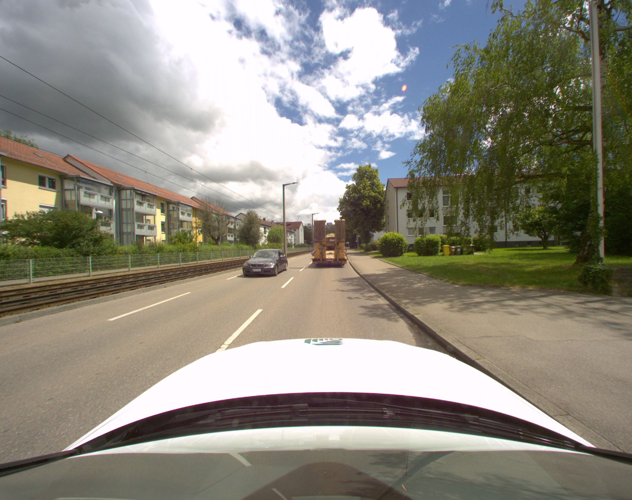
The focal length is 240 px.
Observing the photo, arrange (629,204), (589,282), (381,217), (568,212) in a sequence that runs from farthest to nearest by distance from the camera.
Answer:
(381,217) > (568,212) > (629,204) > (589,282)

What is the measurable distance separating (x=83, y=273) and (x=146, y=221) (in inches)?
711

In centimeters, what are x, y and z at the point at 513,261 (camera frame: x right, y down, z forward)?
(1075, 70, 1318)

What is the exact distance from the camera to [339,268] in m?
16.3

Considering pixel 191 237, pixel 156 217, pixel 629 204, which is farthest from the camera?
pixel 156 217

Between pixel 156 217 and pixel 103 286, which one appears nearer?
pixel 103 286

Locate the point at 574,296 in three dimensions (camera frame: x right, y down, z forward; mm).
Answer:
(6280, 1180, 5841)

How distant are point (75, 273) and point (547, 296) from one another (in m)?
20.2

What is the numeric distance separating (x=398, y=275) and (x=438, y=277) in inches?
67.1

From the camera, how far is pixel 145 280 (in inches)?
472

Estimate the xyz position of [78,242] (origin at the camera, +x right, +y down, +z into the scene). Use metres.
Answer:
(-15.75, -0.42, 15.39)

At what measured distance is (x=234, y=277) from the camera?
11.4m

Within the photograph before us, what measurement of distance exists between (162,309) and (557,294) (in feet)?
32.9

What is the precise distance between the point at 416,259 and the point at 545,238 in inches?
826

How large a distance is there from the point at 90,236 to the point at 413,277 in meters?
20.2

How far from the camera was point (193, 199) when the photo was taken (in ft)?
157

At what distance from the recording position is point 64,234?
14.4 meters

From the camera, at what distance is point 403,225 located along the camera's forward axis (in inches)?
1342

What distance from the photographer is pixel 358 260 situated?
2167 cm

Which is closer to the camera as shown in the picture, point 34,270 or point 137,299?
point 137,299

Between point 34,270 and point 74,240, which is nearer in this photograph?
point 34,270

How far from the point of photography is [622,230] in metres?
14.0

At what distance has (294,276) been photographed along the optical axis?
1190 cm
